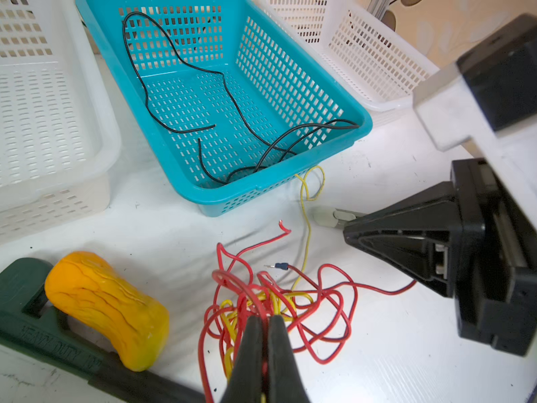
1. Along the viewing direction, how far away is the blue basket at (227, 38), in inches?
Approx. 16.9in
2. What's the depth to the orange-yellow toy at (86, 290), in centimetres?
Approx. 18.5cm
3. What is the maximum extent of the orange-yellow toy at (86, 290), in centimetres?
Approx. 11.2cm
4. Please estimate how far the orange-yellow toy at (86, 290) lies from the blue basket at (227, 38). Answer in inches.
Approx. 17.3in
